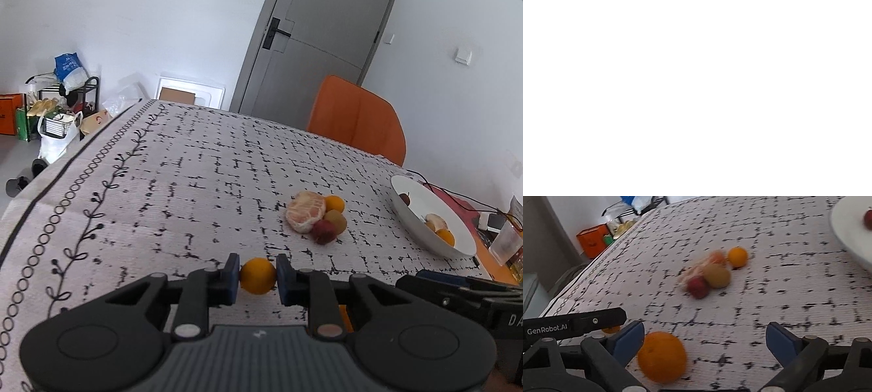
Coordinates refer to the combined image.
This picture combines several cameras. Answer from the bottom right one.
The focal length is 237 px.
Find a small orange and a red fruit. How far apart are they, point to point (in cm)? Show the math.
Small orange: pixel (738, 257), depth ≈ 26.5 cm
Red fruit: pixel (698, 288), depth ≈ 24.5 cm
Gap in the image plane ≈ 5.5 cm
Depth gap = 26.5 − 24.5 = 2.0 cm
Distance = √(gap in the image plane² + depth gap²) = √(5.5² + 2.0²) = 5.9 cm
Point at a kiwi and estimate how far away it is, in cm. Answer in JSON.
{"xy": [717, 276], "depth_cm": 24.5}
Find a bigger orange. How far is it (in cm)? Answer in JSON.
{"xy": [662, 356], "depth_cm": 16.3}
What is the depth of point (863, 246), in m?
0.214
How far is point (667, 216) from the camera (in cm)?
51.2
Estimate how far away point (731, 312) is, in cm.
22.0
